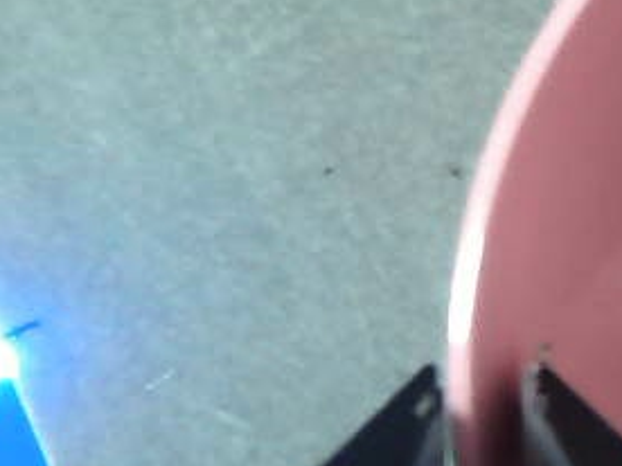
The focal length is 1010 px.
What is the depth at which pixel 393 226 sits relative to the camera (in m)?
0.21

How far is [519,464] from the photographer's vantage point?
12.3cm

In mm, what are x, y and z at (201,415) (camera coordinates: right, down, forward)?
(-23, 39, 225)

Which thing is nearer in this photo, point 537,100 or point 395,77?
point 537,100

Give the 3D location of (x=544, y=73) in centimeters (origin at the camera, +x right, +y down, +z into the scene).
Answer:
(2.6, -1.8, 11.1)

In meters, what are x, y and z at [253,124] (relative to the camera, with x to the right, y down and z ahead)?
(-0.012, -0.023, 0.218)

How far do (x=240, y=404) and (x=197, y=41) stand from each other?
3.05 inches

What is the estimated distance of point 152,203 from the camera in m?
0.23

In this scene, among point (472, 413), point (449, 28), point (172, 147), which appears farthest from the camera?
point (172, 147)

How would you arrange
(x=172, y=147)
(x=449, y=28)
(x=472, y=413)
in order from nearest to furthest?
(x=472, y=413), (x=449, y=28), (x=172, y=147)

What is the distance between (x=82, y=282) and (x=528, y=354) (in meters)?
0.13

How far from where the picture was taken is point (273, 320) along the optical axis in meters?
0.22

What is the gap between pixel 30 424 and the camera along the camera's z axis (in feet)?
0.79

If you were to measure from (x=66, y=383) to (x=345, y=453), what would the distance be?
14.2cm

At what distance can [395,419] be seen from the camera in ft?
0.37

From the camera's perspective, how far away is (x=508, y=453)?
120 mm

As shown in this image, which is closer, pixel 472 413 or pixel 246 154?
pixel 472 413

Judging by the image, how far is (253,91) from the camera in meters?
0.22

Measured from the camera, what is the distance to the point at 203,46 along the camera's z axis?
221 millimetres

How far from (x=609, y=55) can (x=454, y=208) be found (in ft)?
0.29

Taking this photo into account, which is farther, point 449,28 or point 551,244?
point 449,28

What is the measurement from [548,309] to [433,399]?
0.087 ft
